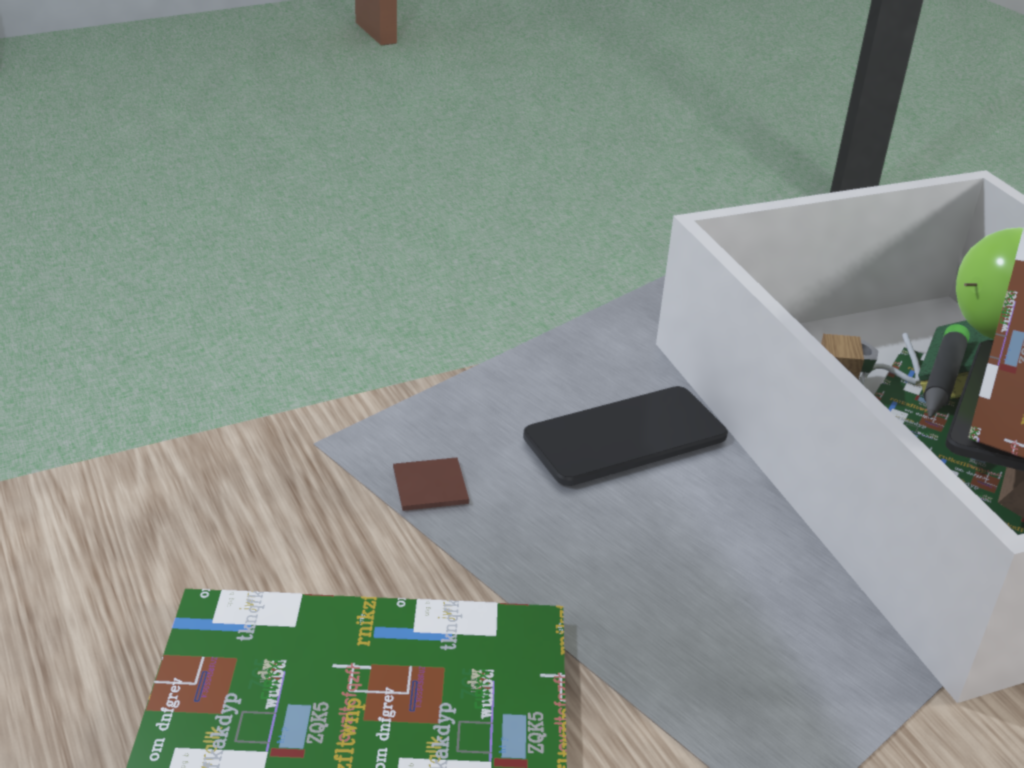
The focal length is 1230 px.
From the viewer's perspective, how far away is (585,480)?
0.875 m

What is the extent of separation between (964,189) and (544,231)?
6.363ft

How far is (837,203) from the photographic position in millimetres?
998

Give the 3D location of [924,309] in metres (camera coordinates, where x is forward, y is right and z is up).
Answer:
(1.089, 0.364, 0.066)

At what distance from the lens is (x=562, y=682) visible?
712mm

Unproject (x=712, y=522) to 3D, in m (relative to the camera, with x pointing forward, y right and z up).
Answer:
(0.849, 0.138, -0.095)

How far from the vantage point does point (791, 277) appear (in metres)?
1.026

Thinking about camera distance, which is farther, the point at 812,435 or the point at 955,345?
the point at 955,345

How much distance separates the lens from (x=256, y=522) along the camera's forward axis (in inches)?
32.69

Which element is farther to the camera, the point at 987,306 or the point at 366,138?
the point at 366,138

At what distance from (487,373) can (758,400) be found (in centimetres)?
22.0

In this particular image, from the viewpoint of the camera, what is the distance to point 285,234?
2.876 m

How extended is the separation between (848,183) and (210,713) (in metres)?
2.641

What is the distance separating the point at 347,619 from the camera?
74.4 centimetres

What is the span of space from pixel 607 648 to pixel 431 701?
0.118 m

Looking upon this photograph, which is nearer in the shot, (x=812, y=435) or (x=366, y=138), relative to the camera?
(x=812, y=435)

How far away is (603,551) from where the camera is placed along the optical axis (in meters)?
0.821

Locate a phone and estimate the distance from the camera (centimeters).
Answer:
(623, 435), 91.1 centimeters
